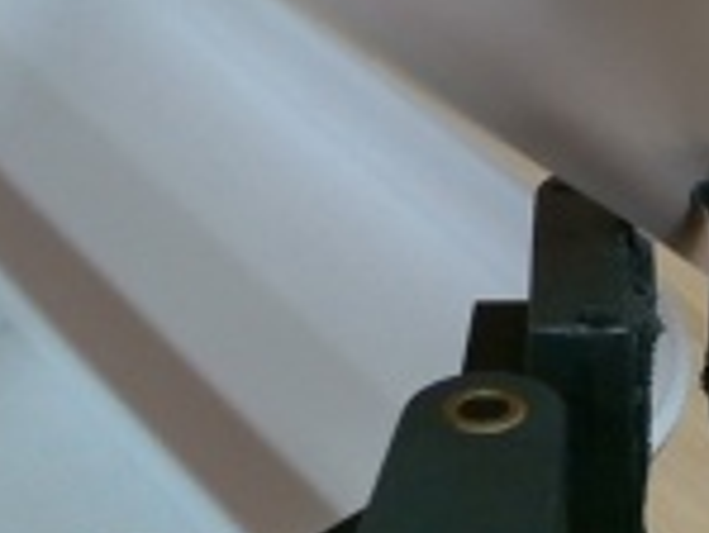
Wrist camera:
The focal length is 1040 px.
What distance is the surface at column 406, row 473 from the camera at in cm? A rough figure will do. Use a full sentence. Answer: The camera depth at the surface at column 406, row 473 is 6 cm.
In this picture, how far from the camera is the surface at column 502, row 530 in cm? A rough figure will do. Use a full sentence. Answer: In camera coordinates, the surface at column 502, row 530 has a depth of 6 cm.
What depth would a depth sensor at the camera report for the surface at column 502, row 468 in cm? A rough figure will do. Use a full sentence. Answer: The surface at column 502, row 468 appears at a camera distance of 6 cm.
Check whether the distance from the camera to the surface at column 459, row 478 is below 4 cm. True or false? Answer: False
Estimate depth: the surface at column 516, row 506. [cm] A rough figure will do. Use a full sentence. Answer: From the viewpoint of this photo, the surface at column 516, row 506 is 6 cm away.
